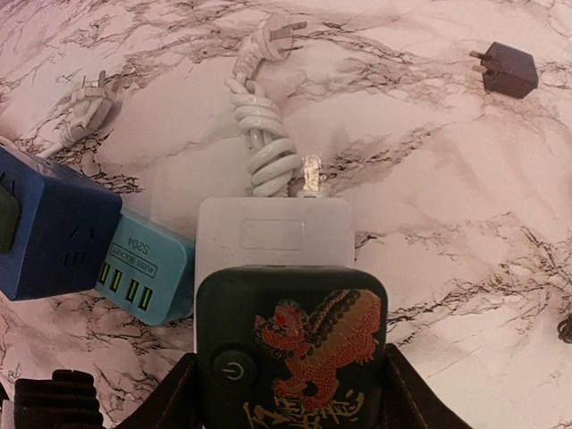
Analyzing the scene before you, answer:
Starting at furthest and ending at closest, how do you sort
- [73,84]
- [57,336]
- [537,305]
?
[73,84]
[57,336]
[537,305]

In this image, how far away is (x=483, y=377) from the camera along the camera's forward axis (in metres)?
0.146

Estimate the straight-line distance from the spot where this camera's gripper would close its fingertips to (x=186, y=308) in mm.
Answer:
92

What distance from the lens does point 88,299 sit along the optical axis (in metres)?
0.185

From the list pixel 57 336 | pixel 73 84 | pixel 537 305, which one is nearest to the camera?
pixel 537 305

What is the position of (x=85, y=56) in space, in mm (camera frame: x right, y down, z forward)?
(-180, -145, 223)

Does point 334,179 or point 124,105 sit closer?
point 334,179

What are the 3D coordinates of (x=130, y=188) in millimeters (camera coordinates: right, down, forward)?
(-100, -16, 193)

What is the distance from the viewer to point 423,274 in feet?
0.534

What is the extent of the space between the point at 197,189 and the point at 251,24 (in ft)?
0.435

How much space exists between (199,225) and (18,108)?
27.1 centimetres

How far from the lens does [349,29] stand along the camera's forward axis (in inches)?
7.62

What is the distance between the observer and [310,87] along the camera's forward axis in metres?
0.189

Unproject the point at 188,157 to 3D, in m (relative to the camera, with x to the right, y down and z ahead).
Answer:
(-0.058, -0.035, 0.191)

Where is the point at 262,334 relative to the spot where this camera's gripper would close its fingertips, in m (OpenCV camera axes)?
(-0.006, -0.018, -0.014)

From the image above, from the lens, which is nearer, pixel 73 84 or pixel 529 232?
pixel 529 232

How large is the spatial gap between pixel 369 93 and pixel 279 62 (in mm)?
65

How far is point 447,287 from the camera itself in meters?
0.160

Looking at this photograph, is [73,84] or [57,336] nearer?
[57,336]

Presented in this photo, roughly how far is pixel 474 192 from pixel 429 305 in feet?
0.246

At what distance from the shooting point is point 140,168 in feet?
0.639

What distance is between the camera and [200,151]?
0.626ft

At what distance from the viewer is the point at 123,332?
7.02 inches

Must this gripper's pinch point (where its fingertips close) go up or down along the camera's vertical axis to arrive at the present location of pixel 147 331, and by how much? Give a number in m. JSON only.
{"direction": "down", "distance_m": 0.025}

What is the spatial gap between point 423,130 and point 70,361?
30.0 centimetres

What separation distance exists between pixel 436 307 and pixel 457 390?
0.195ft

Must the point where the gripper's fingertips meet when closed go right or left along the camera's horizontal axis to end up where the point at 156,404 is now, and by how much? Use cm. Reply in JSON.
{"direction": "left", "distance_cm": 3.1}
